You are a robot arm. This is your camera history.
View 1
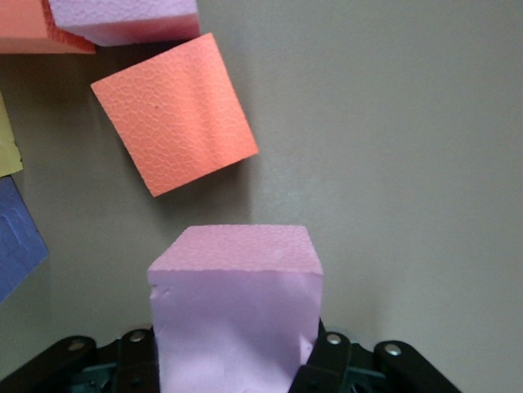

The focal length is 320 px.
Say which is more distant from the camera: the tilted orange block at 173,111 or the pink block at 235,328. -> the tilted orange block
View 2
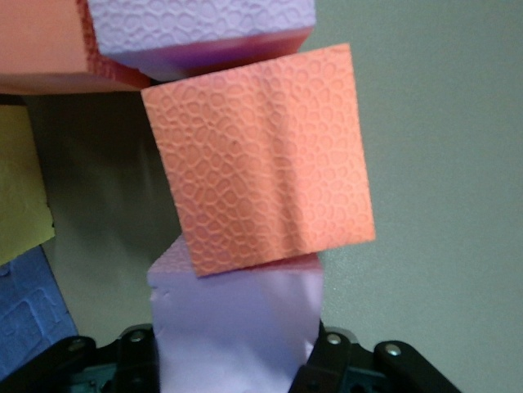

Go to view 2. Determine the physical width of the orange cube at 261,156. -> 5.7 cm
